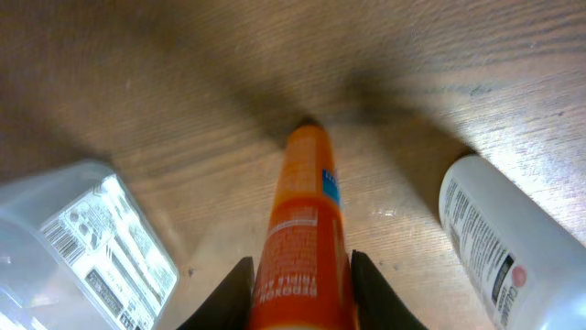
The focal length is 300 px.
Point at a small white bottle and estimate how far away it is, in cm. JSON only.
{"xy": [522, 256], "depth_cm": 10.4}
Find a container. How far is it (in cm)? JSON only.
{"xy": [88, 269], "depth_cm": 15.1}
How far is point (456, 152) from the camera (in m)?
0.165
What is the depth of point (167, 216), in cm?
20.8
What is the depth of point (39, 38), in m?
0.164
